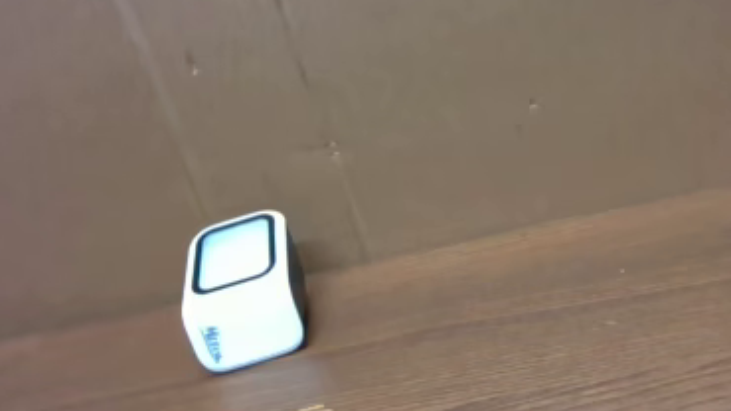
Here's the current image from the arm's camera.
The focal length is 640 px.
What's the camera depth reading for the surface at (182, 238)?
70.3 centimeters
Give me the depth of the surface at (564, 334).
43.4 centimeters
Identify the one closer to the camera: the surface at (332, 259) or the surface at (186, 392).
the surface at (186, 392)
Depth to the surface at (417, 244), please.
65.4 centimeters
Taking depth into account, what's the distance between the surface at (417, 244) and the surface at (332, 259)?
9.2 centimeters
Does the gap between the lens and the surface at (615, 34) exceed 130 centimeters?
no
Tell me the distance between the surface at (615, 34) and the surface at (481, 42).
11.8 centimeters
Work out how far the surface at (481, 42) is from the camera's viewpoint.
57.3 centimeters
